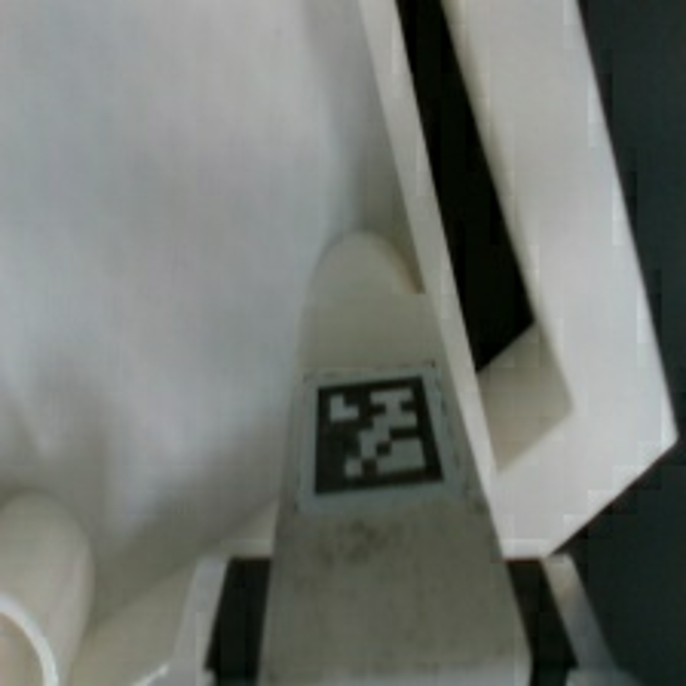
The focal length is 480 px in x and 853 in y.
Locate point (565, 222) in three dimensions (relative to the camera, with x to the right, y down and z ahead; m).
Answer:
(0.050, -0.015, 0.111)

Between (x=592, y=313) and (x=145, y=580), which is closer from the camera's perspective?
(x=592, y=313)

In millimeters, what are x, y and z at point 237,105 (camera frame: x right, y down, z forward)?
(-30, -35, 129)

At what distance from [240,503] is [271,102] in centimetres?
7.4

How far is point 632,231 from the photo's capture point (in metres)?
0.14

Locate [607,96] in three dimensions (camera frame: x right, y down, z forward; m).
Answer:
(0.069, -0.036, 0.128)

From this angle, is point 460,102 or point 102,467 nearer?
point 460,102

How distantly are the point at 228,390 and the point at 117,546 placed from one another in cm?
5.2

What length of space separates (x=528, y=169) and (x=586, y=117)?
0.044ft

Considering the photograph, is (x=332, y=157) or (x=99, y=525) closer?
(x=332, y=157)

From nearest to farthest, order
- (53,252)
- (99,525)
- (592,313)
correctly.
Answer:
1. (592,313)
2. (53,252)
3. (99,525)

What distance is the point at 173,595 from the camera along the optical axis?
0.540 ft

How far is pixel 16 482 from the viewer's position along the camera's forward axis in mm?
157

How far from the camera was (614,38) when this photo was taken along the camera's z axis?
125 mm

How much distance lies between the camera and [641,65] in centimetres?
12.7

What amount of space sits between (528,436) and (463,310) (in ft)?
0.09

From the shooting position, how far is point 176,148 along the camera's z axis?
0.435ft

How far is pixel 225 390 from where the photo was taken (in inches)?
5.90

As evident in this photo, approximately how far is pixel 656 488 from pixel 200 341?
14.7 centimetres

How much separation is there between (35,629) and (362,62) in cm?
12.7

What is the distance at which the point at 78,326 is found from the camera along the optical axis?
0.14m

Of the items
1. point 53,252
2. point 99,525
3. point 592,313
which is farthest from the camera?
point 99,525

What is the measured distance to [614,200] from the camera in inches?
4.32
